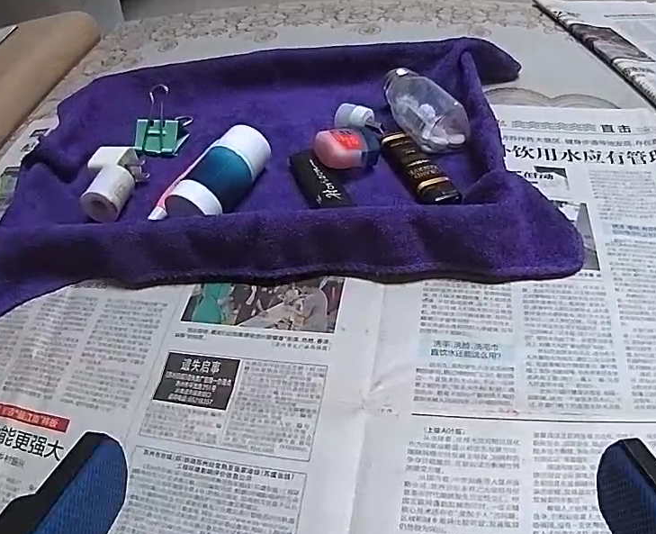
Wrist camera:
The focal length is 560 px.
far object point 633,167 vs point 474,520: point 633,167
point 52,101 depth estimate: 53.3 cm
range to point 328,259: 30.7 cm
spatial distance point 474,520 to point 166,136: 34.2 cm
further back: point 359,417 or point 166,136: point 166,136
